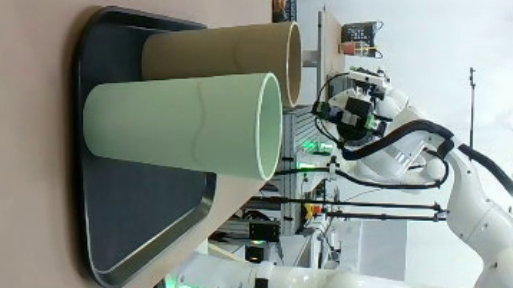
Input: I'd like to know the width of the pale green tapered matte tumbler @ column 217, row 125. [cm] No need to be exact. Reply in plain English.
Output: Approximately 7 centimetres.
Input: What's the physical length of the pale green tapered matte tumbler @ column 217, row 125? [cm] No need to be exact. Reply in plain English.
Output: I'd say 17 centimetres.
